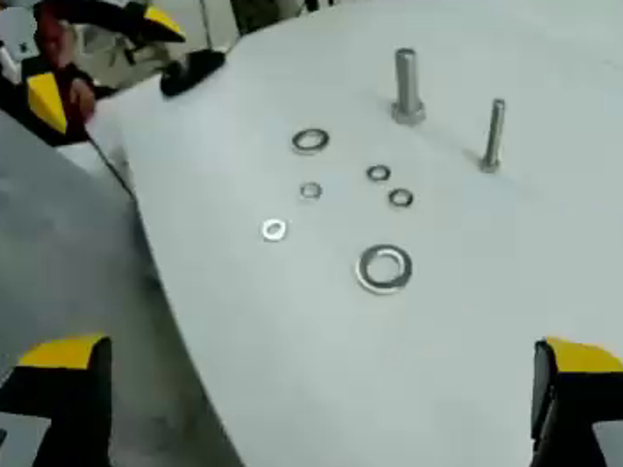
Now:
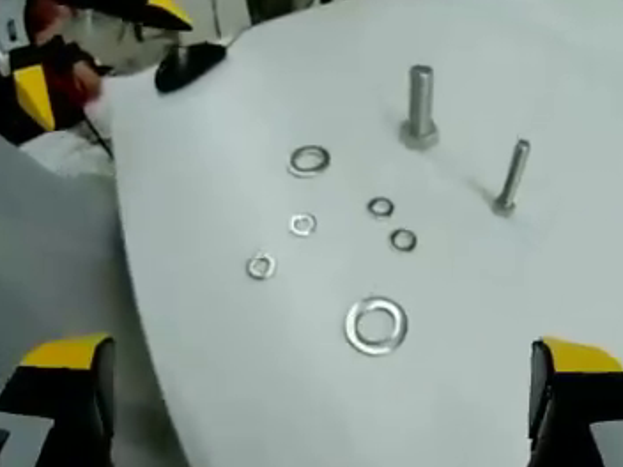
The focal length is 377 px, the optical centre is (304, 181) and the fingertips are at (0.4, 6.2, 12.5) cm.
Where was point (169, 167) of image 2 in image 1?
[179, 158]
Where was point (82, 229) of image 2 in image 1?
[101, 219]
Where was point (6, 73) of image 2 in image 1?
[18, 81]
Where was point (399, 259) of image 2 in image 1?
[398, 214]
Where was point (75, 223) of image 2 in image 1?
[95, 214]
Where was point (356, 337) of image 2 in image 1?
[365, 280]
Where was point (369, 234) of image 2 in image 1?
[369, 196]
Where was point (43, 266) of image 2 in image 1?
[62, 263]
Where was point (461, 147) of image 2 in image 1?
[447, 118]
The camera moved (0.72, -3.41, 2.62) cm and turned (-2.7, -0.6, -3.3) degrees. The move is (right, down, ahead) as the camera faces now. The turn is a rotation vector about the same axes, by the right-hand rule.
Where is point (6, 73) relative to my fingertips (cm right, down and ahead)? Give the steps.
In image 1: (18, 81)
Lens distortion: too large to triangulate
Estimated depth ~ 19.0 cm
Right of the camera ~ -20.5 cm
Down from the camera ~ -7.4 cm
Offset = (right, down, depth) - fingertips = (-20.5, -7.4, 19.0) - (0.4, 6.2, 12.5) = (-20.9, -13.6, 6.5) cm
Between the fingers? no
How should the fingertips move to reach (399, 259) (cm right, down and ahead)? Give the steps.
In image 1: (398, 214)
Lens distortion: small
With the camera's turn undone = (398, 214) rotated by (2.7, 0.6, 3.3) degrees = (400, 202)
Parallax in y = 202 - 259 = -57 px
Pixels from centre = 202 - 181 = 21 px
Depth = (focal length * move down - pixels from centre * move ahead) / parallax = (377 * (-3.41) - 21 * 2.62) / (-57) = (-1285.57 - 55.02) / (-57) = -1340.59 / (-57) = 23.5 cm
Right of the camera ~ 6.1 cm
Down from the camera ~ 5.0 cm
Offset = (right, down, depth) - fingertips = (6.1, 5.0, 23.5) - (0.4, 6.2, 12.5) = (5.7, -1.2, 11.0) cm
Between the fingers? no
